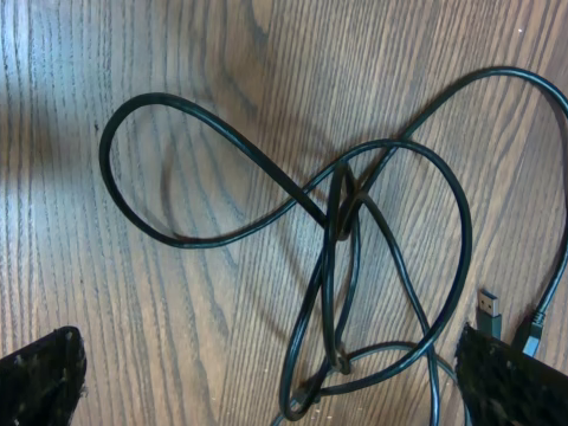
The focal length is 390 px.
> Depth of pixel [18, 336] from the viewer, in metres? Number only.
0.235
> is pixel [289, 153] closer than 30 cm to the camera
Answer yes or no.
yes
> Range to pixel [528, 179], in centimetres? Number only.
24.1
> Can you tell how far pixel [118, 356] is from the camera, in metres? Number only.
0.245
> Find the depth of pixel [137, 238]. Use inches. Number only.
8.9
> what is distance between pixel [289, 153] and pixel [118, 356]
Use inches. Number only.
6.7
